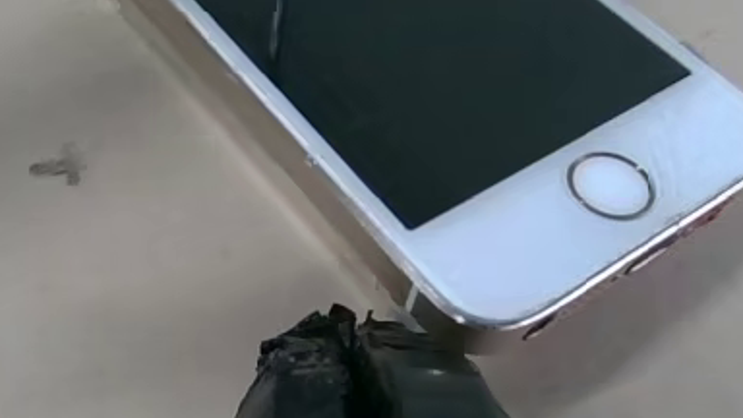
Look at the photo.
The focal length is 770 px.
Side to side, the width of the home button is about 12 mm.
